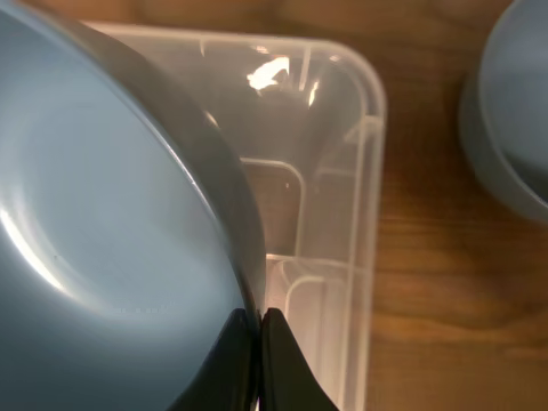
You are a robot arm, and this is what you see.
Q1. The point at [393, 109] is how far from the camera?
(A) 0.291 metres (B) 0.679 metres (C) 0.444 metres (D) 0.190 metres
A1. A

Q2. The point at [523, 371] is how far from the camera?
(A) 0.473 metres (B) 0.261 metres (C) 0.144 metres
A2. B

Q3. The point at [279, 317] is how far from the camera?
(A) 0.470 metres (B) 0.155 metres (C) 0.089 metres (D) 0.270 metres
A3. C

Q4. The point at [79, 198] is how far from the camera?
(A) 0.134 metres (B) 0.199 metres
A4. A

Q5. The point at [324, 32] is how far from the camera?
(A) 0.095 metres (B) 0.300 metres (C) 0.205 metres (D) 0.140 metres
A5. B

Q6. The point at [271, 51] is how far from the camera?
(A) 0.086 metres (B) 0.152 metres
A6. B

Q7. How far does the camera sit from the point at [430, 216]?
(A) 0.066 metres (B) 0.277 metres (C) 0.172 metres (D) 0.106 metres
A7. B

